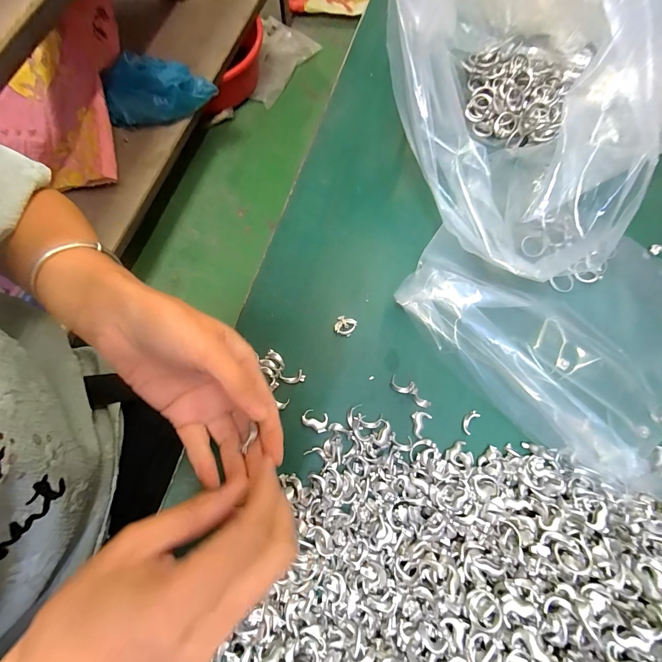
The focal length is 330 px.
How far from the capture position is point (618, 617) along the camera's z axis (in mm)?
179

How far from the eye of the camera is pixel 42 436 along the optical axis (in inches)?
8.25

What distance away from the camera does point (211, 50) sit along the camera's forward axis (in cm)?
109.7

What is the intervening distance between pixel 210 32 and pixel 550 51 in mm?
1218

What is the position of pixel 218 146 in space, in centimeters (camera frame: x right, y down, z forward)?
(-41.1, -67.5, 118.8)

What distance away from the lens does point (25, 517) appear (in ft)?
0.678

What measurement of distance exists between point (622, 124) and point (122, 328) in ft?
0.985

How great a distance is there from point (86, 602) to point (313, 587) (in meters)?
0.140

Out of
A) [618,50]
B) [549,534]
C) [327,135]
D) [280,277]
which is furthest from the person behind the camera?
[327,135]

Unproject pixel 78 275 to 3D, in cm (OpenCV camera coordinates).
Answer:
(-16.1, -3.5, 20.7)

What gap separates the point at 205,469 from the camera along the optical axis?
0.653 feet

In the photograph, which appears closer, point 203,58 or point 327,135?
point 327,135

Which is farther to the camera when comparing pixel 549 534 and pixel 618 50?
pixel 549 534

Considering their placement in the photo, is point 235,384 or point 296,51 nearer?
point 235,384

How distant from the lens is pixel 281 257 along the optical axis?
11.24 inches

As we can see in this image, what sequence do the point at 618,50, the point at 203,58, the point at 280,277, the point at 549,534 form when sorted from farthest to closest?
the point at 203,58
the point at 280,277
the point at 549,534
the point at 618,50

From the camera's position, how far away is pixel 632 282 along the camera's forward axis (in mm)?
294

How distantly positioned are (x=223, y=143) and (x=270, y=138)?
175 millimetres

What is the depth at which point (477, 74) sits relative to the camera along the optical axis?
1.085 ft

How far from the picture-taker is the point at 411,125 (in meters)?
0.246

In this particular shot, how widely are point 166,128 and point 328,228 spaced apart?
2.937ft

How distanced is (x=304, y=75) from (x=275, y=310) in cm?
132.6

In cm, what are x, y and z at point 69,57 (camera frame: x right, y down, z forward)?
(-69.2, -72.2, 86.0)
